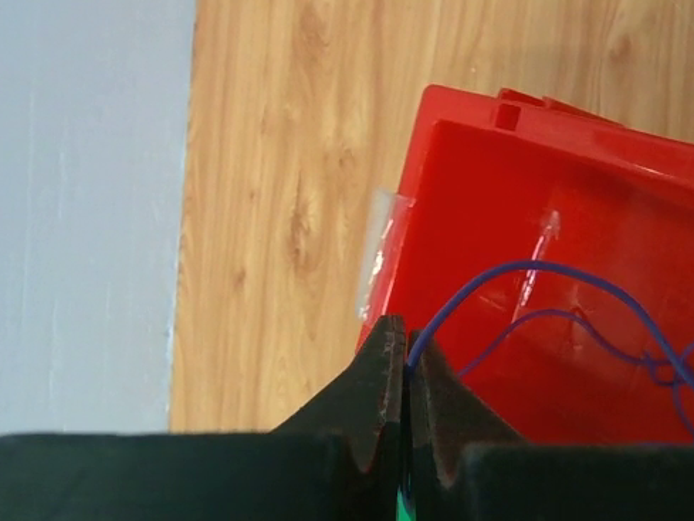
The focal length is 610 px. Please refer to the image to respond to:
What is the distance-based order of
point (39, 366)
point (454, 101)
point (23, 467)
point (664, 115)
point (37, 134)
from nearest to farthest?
point (23, 467) < point (454, 101) < point (664, 115) < point (37, 134) < point (39, 366)

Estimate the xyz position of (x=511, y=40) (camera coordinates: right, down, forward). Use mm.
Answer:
(70, -93, 253)

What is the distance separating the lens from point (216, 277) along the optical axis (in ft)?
1.453

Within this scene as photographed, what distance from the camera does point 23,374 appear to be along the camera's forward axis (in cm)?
43.3

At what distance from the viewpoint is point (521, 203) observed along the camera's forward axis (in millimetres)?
225

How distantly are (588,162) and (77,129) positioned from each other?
368mm

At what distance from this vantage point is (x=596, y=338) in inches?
8.75

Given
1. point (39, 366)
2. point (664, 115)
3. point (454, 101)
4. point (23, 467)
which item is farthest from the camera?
point (39, 366)

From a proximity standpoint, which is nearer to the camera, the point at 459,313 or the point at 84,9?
the point at 459,313

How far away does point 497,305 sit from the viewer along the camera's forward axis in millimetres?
242

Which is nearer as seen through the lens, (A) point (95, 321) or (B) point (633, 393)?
(B) point (633, 393)

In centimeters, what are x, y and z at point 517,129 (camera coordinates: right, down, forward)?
(4.6, -3.5, 16.2)

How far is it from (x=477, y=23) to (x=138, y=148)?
278 mm

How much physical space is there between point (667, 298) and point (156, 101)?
374 millimetres

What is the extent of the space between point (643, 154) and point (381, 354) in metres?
0.078

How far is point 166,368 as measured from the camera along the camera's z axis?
495 millimetres

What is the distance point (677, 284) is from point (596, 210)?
4.0 centimetres

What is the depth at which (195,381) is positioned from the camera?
468 mm

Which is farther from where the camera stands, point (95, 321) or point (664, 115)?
point (95, 321)

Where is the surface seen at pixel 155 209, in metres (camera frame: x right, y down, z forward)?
(-0.140, -0.038, 0.468)

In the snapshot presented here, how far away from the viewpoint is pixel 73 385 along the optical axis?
1.488ft

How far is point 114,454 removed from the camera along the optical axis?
3.6cm
